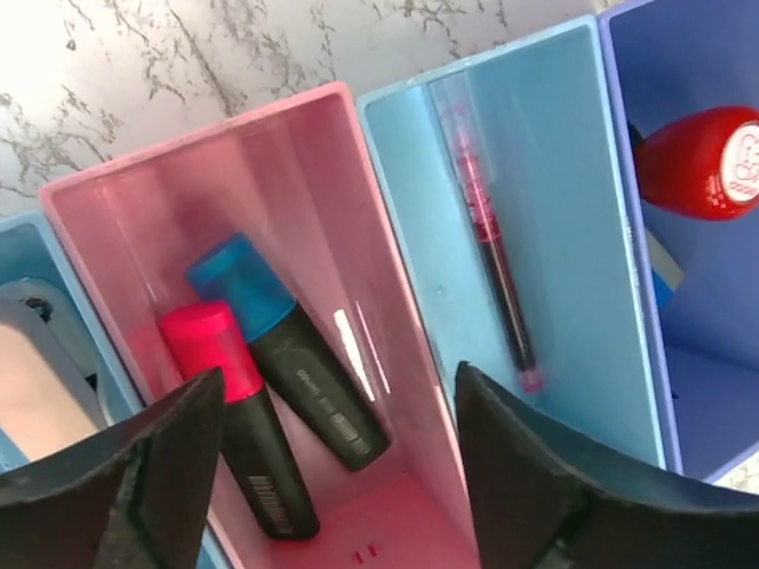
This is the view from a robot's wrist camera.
Tell me the width of the blue-capped highlighter at (x=297, y=362) in the real world. Use metres.
Answer:
0.025 m
Guess the length of the blue-capped highlighter at (x=297, y=362). Use metres.
Answer:
0.103 m
What's the distance from my viewpoint to the blue-capped highlighter at (x=297, y=362)? Use metres.
Answer:
0.196 m
closest to cam between the beige eraser at (x=4, y=355) and the pink cap at (x=201, y=334)?
Answer:
The beige eraser
